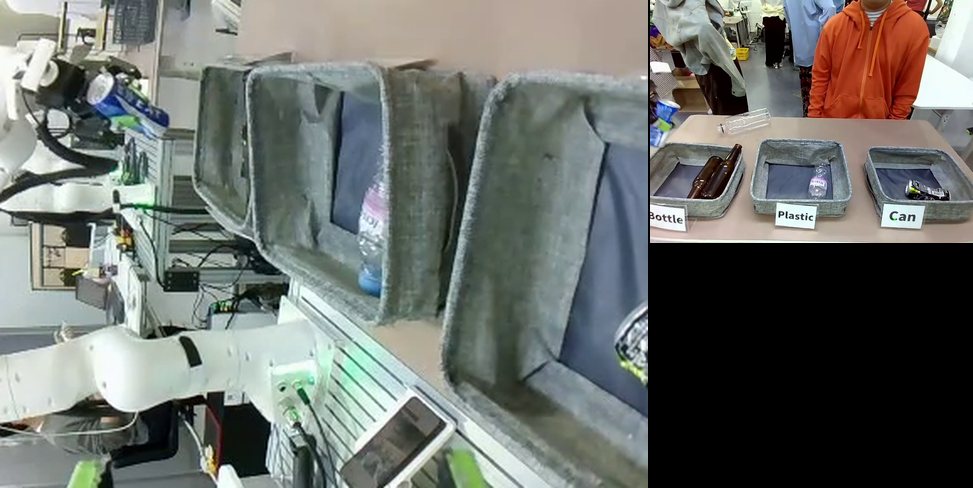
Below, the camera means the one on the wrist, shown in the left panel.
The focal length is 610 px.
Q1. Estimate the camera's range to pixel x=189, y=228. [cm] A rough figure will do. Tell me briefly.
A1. Pixel x=189, y=228 sits 245 centimeters from the camera.

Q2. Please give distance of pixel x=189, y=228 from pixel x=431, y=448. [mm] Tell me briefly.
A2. The 3D distance between pixel x=189, y=228 and pixel x=431, y=448 comes to 1881 millimeters.

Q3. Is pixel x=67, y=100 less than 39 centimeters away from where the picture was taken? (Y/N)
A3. N

